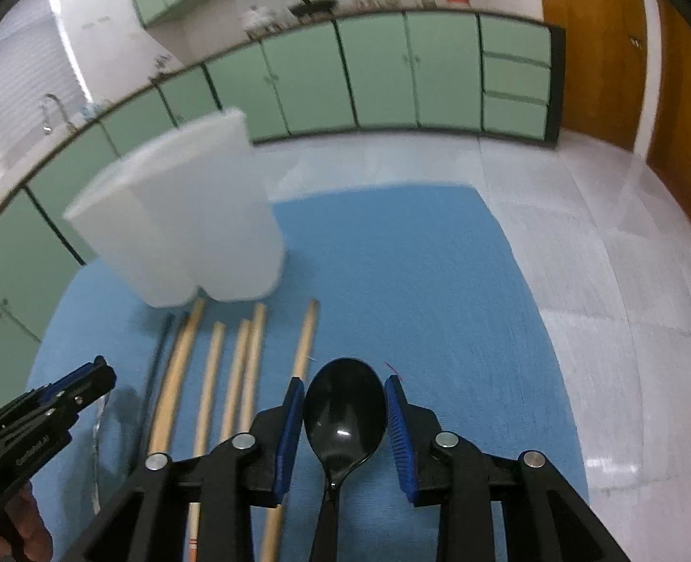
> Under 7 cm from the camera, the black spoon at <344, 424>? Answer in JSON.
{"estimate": false}
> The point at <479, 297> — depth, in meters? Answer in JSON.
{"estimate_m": 0.182}
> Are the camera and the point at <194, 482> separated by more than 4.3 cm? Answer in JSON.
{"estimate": true}
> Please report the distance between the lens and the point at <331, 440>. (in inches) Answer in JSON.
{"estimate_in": 3.6}
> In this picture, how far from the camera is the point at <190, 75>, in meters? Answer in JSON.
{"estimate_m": 1.375}
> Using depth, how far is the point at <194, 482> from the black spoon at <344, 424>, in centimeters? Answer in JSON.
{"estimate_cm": 5.4}
